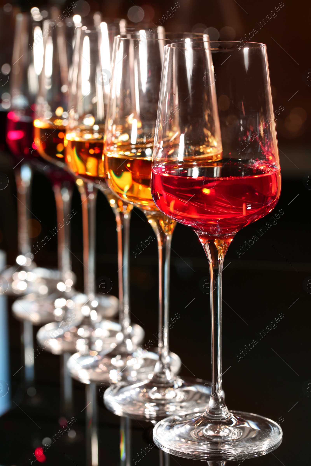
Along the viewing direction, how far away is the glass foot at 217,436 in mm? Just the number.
520

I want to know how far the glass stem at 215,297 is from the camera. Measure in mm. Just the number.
535

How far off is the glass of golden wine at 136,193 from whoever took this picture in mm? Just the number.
596

